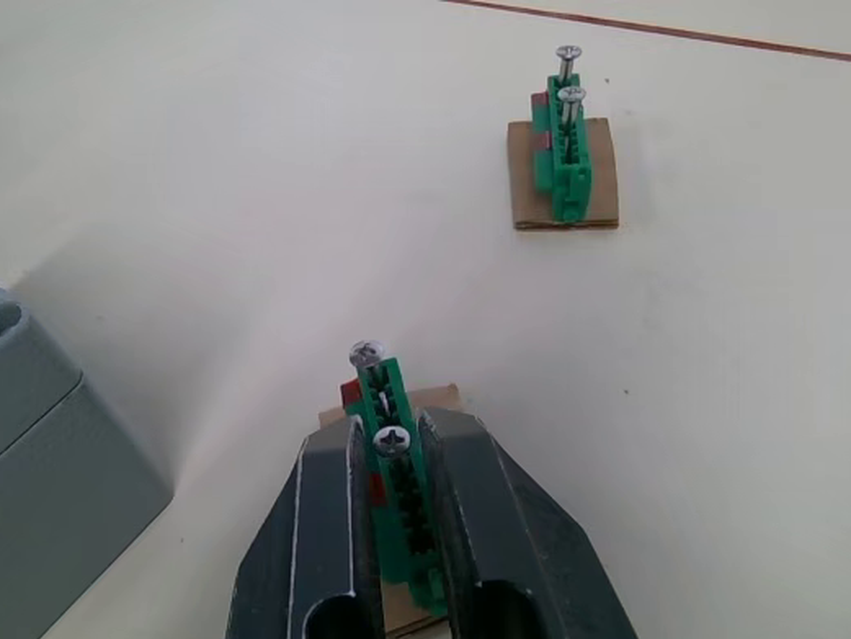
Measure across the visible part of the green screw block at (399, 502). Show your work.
True span ≈ 4.0 cm
Opposite edges: (370, 368), (422, 606)
Span in pixels = √((422 − 370)² + (606 − 368)²) = 244 px
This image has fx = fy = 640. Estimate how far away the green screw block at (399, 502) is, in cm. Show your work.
Depth = focal length × true span / span in pixels = 640 × 4.0 / 244 = 10.5 cm
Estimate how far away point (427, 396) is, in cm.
13.8
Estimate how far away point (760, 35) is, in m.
0.207
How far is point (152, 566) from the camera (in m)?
0.127
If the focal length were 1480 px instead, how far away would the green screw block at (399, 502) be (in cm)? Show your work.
Depth = focal length × true span / span in pixels = 1480 × 4.0 / 244 = 24.3 cm
